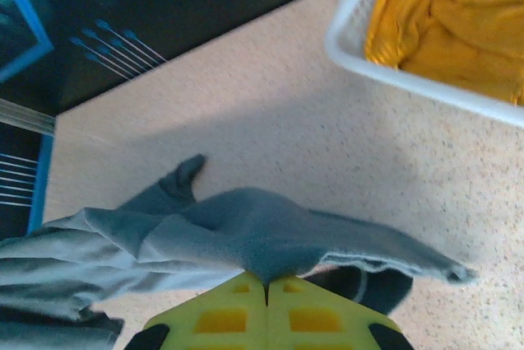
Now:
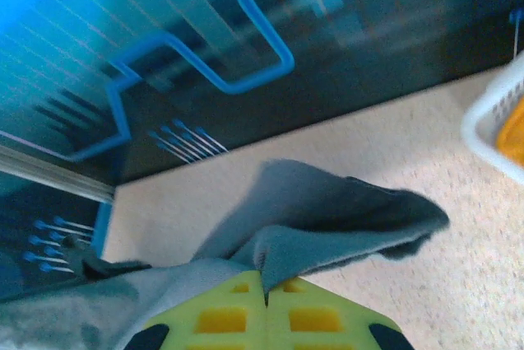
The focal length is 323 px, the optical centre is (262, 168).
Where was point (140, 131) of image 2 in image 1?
[61, 38]
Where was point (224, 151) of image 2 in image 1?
[164, 61]
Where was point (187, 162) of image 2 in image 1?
[126, 79]
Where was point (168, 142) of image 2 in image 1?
[98, 53]
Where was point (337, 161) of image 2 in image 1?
[277, 54]
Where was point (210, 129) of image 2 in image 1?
[140, 32]
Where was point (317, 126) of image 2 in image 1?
[256, 20]
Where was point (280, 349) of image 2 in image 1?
on the gripper
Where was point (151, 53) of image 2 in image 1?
out of view
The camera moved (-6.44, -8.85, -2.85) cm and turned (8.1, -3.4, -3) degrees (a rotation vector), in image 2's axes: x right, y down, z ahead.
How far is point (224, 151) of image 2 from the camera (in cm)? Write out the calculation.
Match in image 1: (164, 61)
Lens distortion: small
Corrected for the turn = (164, 61) rotated by (-8.1, 3.4, 3) degrees = (192, 107)
Shift in y = 107 − 151 = -44 px
Pixels from centre = 107 − 168 = -61 px
Depth = (focal length × move down − pixels from centre × move ahead) / shift = (323 × (-8.85) − (-61) × (-2.85)) / (-44) = (-2858.55 − 173.85) / (-44) = -3032.4 / (-44) = 68.9 cm
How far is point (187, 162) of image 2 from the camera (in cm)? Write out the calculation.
Match in image 1: (126, 79)
Lens distortion: small
Corrected for the turn = (126, 79) rotated by (-8.1, 3.4, 3) degrees = (155, 122)
Shift in y = 122 − 162 = -40 px
Pixels from centre = 122 − 168 = -46 px
Depth = (focal length × move down − pixels from centre × move ahead) / shift = (323 × (-8.85) − (-46) × (-2.85)) / (-40) = (-2858.55 − 131.1) / (-40) = -2989.65 / (-40) = 74.7 cm
